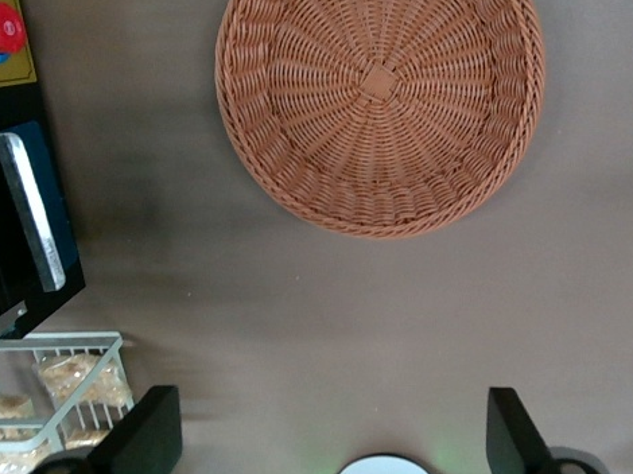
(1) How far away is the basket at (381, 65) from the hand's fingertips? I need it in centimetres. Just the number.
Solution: 39.5
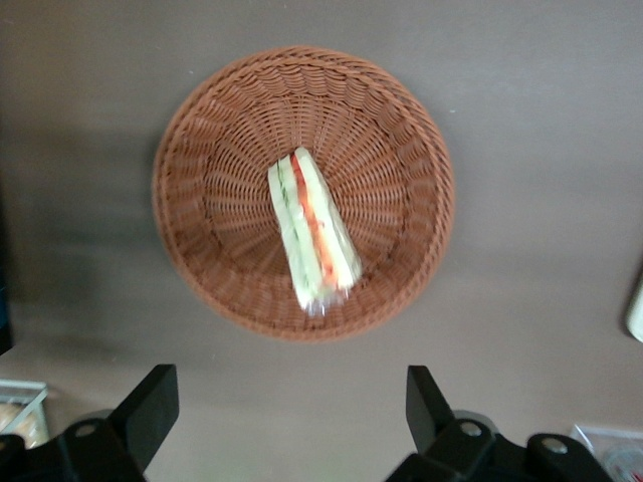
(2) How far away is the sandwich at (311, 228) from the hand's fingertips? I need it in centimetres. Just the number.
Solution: 19.6
